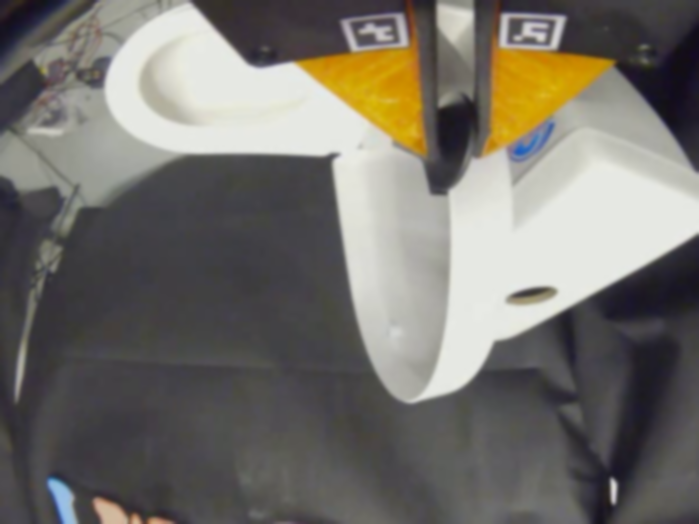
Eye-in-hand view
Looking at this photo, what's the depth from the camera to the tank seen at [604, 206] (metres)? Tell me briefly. 0.161 metres.
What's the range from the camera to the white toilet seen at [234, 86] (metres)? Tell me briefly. I'd say 0.501 metres.
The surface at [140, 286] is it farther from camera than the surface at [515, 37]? yep
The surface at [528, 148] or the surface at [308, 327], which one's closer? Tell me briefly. It's the surface at [528, 148].
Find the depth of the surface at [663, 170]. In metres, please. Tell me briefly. Its depth is about 0.143 metres.
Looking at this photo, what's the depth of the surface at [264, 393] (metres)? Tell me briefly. About 0.599 metres.
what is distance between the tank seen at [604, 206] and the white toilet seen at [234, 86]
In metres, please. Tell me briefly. About 0.536 metres.
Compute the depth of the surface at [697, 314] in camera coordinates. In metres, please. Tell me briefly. Close to 0.230 metres.
